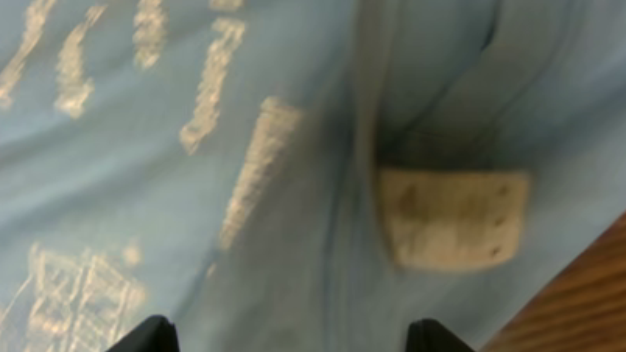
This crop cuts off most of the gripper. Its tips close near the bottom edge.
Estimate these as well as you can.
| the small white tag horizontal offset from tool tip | 44 mm right. |
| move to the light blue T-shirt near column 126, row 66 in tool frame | 48 mm left, 35 mm up and 73 mm forward. |
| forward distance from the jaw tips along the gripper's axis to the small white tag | 48 mm. |
